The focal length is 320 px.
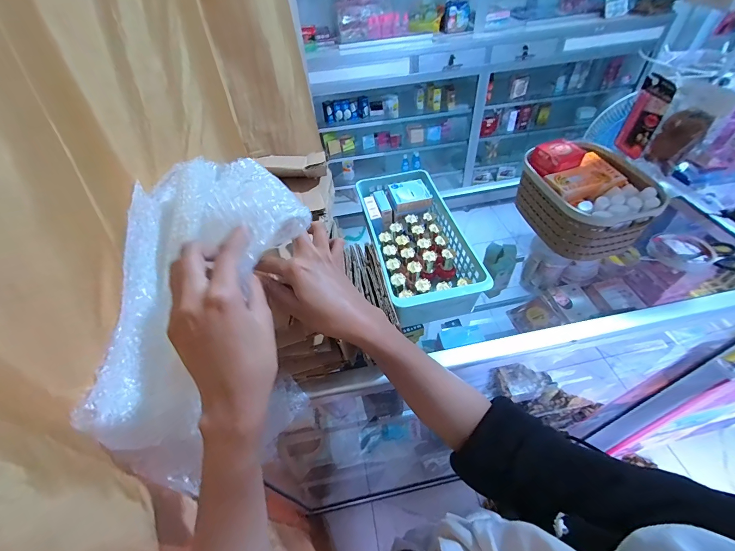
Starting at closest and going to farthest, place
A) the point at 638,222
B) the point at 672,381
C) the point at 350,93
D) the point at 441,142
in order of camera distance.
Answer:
the point at 638,222
the point at 672,381
the point at 350,93
the point at 441,142

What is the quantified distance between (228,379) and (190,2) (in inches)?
26.15

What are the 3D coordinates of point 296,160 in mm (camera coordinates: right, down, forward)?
(-116, -188, 531)

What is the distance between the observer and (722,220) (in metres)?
0.564

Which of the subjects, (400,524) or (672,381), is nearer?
(672,381)

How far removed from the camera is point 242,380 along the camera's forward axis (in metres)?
0.234

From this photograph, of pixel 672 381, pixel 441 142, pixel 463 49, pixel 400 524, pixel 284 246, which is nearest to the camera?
pixel 284 246

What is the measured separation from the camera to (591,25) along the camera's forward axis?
1560 mm

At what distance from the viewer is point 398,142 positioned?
1.898m

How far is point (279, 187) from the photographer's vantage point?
12.69 inches

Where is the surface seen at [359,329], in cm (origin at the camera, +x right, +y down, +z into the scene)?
(-0.8, 5.1, 31.0)

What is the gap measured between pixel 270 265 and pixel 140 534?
225 mm

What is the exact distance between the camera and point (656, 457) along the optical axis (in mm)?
1214

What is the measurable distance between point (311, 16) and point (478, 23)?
861 mm

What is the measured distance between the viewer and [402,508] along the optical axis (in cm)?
111.8

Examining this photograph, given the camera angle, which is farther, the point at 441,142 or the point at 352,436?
the point at 441,142

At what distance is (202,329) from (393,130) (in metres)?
1.858

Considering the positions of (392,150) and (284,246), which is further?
(392,150)

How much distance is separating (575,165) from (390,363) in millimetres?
499

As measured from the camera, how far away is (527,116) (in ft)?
6.093

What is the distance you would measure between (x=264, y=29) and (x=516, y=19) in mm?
1616

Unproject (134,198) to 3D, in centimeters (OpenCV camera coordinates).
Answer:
(-35.5, -11.7, 49.2)

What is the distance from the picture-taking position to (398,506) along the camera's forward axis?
112.6cm
